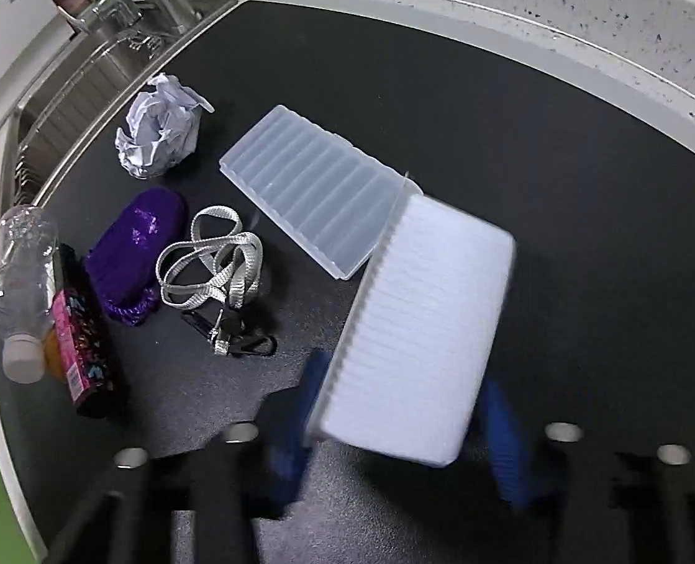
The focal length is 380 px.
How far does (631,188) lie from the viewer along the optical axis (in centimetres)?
13.0

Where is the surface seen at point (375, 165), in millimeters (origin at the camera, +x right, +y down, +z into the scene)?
(11, -50, 159)

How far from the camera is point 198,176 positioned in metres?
0.213

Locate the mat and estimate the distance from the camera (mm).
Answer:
(647, 280), 116 mm

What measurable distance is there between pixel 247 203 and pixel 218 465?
146 mm

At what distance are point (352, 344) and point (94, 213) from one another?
255 mm

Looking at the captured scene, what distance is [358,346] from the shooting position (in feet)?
0.308

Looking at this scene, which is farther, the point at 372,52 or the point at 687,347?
the point at 372,52

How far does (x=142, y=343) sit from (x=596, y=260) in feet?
0.713

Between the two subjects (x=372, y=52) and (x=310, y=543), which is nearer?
(x=310, y=543)

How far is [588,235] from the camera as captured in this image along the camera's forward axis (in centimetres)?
13.1

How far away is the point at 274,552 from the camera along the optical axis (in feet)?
0.408

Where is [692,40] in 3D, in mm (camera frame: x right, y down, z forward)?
(175, -129, 106)

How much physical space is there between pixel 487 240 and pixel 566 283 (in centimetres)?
5.5

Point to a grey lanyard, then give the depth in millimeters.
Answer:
(212, 261), 183 millimeters

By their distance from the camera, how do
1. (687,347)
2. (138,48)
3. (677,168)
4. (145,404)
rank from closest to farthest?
(687,347), (677,168), (145,404), (138,48)

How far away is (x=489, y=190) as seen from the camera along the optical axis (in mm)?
152

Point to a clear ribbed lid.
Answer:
[318, 192]

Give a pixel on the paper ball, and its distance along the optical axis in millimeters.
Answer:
(156, 136), 194 millimeters

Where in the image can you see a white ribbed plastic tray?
(423, 335)

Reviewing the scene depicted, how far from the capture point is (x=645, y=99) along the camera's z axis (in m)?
0.142

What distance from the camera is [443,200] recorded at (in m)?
0.157
